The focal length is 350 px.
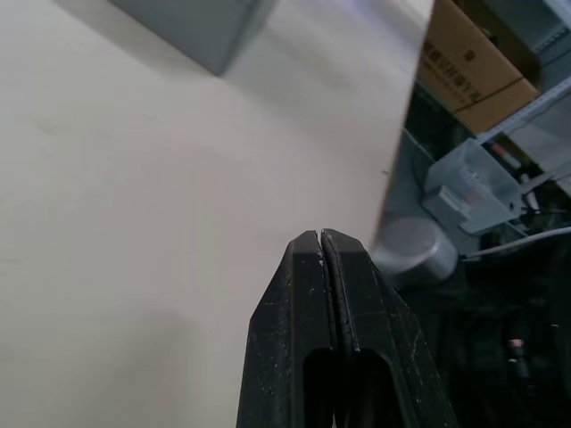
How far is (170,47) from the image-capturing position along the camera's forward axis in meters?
0.181

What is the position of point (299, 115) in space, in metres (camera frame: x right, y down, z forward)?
(0.008, -0.057, 0.207)

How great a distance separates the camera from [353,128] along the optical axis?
227 mm

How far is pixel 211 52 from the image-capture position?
177 mm

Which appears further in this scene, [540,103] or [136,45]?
[540,103]

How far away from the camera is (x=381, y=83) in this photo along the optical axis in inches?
10.58

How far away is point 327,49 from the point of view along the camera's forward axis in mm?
254

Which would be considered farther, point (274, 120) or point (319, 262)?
point (274, 120)

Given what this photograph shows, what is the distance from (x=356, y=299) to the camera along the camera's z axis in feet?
0.213

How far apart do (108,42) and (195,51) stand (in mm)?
41

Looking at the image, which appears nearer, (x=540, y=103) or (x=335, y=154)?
(x=335, y=154)

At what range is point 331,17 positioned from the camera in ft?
0.910

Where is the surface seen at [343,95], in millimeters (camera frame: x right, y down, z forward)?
(39, -79, 238)

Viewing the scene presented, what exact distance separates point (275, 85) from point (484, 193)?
3.934 feet

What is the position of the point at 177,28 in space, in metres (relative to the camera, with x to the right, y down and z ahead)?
(-0.053, -0.091, 0.172)

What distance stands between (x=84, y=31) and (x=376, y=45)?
8.72 inches

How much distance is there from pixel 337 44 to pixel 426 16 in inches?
6.79

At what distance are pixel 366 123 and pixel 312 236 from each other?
170mm

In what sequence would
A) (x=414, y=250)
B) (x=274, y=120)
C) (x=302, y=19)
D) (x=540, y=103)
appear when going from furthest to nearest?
1. (x=540, y=103)
2. (x=414, y=250)
3. (x=302, y=19)
4. (x=274, y=120)

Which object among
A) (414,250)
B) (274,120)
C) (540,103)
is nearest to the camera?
(274,120)

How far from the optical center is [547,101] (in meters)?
1.140

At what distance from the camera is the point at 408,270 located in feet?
1.154

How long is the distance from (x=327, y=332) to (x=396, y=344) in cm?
1.2
